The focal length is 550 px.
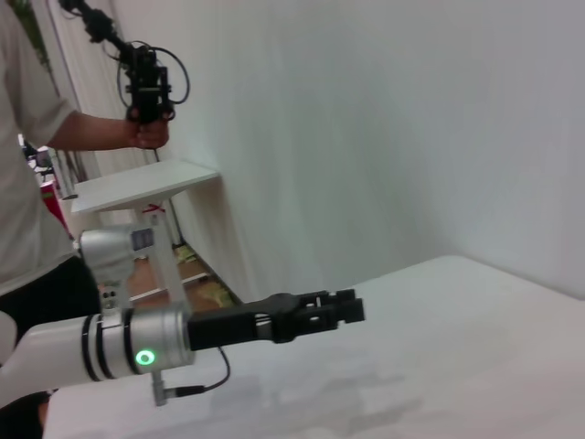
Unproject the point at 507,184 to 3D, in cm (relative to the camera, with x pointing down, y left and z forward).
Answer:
(-4.7, -26.5, 70.7)

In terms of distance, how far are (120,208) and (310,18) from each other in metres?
1.167

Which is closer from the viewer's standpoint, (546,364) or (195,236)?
(546,364)

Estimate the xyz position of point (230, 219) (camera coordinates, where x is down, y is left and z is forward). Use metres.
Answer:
(-0.008, 0.262, 2.129)

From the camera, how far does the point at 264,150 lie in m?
1.525

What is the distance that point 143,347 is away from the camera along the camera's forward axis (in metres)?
0.452

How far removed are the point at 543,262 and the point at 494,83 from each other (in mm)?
228

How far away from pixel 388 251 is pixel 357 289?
260mm

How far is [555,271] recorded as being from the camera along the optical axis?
67.7cm

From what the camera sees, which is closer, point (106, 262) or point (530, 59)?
point (106, 262)

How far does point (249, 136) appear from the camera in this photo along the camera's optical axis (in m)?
1.611

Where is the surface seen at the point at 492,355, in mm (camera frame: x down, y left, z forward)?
(139, -200, 576)

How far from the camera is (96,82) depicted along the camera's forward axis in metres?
3.164

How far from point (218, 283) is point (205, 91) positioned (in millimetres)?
1245

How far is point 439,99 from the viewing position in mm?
781

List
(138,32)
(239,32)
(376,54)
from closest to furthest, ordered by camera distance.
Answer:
(376,54) → (239,32) → (138,32)

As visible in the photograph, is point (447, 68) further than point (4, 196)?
No

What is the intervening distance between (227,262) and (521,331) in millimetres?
1906

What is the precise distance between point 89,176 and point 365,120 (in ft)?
9.163

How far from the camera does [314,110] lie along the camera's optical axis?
1.157 m

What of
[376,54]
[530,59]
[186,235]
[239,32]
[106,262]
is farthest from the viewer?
[186,235]

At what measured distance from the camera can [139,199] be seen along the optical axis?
1999mm

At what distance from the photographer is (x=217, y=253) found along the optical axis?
258.3cm
